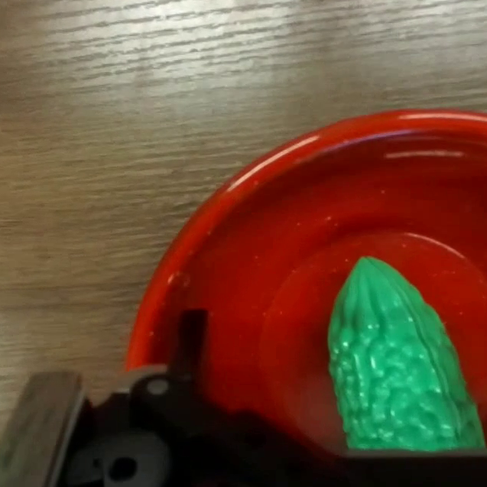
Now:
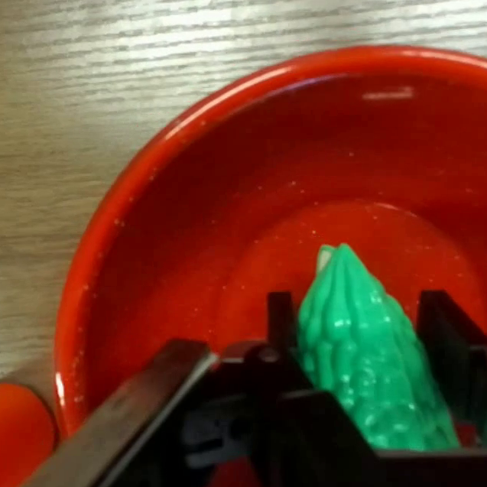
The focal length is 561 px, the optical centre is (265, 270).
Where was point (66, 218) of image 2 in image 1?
[118, 268]
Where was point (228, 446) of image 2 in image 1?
on the gripper
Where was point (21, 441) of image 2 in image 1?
hidden
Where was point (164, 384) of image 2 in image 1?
on the gripper
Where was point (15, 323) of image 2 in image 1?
[72, 365]
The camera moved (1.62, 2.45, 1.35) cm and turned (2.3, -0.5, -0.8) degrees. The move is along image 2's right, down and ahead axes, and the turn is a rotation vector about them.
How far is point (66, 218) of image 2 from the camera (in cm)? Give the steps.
Same point in image 1: (118, 268)
Lens distortion: small
With the camera's turn undone = (118, 268) rotated by (-2.3, 0.5, 0.8) degrees = (123, 288)
Parallax in y = 288 − 218 = 70 px
Pixels from centre = 288 − 270 = 18 px
Depth = (focal length × move down − pixels from centre × move ahead) ÷ parallax = (561 × 2.45 − 18 × 1.35) ÷ 70 = (1374.45 − 24.3) ÷ 70 = 1350.15 ÷ 70 = 19.3 cm
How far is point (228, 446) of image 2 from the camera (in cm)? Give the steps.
Same point in image 1: it moves with the camera, so can't triangulate
Estimated depth ≈ 11.9 cm
